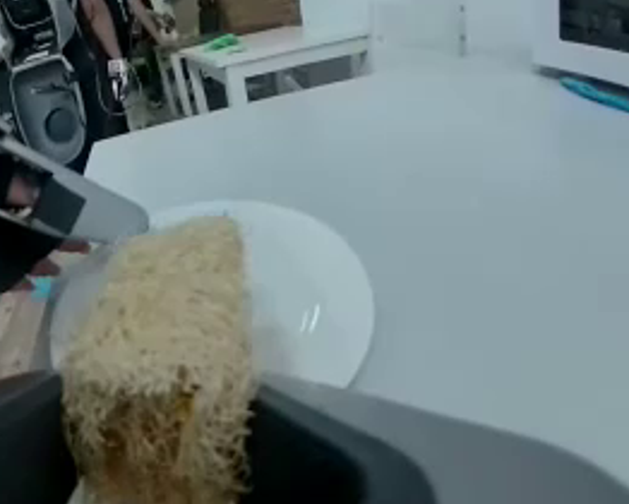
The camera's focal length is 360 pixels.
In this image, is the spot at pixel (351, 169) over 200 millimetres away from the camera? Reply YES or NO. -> YES
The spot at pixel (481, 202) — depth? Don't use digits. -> two hundred forty-eight millimetres
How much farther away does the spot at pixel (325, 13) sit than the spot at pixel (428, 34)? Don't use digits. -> five hundred fifty-six millimetres
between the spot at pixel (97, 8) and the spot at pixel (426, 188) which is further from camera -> the spot at pixel (97, 8)
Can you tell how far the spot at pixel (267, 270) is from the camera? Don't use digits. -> one hundred ninety-one millimetres
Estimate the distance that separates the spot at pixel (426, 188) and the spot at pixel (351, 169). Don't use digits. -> sixty-one millimetres
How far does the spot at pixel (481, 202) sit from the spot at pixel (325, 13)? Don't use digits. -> one thousand five hundred fourteen millimetres
